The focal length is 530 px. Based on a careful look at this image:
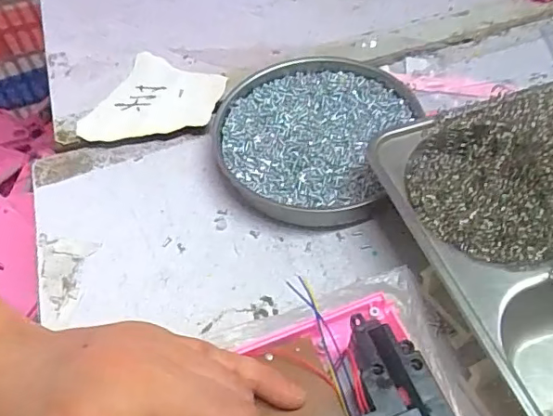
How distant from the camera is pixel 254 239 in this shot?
32.8 centimetres

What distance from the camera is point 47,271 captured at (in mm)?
322

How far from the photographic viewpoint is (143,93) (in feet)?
1.32

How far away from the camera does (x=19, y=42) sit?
1.12 meters

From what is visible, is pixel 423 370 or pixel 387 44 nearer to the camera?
pixel 423 370

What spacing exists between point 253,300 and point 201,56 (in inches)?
8.73

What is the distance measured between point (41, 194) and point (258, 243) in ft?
0.51

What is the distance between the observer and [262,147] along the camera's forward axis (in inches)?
14.07

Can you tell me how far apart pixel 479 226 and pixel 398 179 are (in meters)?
0.05

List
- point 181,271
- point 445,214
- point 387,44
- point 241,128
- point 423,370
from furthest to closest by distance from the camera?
point 387,44, point 241,128, point 181,271, point 445,214, point 423,370

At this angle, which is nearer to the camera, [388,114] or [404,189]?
[404,189]

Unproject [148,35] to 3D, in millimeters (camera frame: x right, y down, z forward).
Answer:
(-109, -148, 454)

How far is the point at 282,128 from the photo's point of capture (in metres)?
0.37

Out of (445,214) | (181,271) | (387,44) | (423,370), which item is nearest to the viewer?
(423,370)

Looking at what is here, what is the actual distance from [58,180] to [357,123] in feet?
0.69

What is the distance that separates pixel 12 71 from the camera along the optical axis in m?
1.17

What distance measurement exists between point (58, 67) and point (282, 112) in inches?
7.67

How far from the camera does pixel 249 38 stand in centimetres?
43.7

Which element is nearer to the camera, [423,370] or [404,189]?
[423,370]

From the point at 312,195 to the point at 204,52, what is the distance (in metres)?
0.17

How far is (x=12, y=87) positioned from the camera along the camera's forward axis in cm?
121.1

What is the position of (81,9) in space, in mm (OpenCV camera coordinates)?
(-179, -182, 485)

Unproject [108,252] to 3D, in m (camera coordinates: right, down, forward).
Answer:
(-0.105, 0.027, 0.330)
